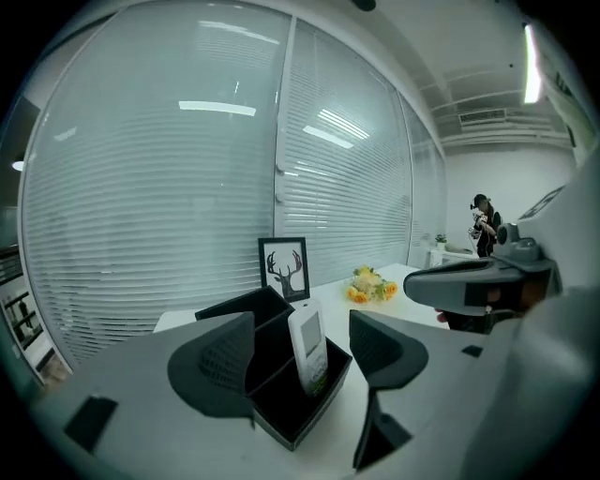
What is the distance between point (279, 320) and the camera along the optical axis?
198mm

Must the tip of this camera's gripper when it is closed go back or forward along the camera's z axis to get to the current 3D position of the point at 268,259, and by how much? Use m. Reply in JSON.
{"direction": "forward", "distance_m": 0.295}

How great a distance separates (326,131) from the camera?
490 mm

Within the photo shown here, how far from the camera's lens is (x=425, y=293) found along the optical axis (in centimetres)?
9.3

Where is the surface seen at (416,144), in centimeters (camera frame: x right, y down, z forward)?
(116.6, -97.2, 102.4)

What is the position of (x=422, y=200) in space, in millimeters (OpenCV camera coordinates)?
(1234, -415, 1153)

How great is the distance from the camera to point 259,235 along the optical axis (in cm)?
42.3

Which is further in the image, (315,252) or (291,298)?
(315,252)

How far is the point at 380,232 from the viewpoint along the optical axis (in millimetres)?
729

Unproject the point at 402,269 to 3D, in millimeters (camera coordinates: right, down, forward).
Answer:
(604, 172, 730)

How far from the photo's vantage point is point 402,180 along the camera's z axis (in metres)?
0.83

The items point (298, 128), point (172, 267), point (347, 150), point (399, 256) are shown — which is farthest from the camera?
point (399, 256)

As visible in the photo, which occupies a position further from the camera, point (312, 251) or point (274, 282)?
point (312, 251)

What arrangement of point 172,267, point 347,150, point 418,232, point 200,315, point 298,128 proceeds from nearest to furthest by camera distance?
point 200,315 < point 172,267 < point 298,128 < point 347,150 < point 418,232

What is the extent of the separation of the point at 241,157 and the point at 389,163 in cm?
84.7

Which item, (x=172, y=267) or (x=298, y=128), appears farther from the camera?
(x=298, y=128)

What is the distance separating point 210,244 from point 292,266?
0.25 metres

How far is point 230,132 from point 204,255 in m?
0.37

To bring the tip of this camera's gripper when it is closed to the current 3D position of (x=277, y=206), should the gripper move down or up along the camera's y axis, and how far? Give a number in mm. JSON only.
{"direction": "up", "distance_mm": 158}

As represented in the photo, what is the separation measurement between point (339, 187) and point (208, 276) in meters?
0.57

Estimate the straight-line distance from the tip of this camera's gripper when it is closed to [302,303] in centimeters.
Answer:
34.4

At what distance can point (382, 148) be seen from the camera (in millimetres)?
683

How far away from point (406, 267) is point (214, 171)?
3.475 ft

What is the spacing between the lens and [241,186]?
379mm

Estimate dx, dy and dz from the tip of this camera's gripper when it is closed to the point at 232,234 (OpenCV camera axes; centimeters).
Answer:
(-20.6, -7.0, 27.6)

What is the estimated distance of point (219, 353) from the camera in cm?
4.8

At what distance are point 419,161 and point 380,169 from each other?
3.078 feet
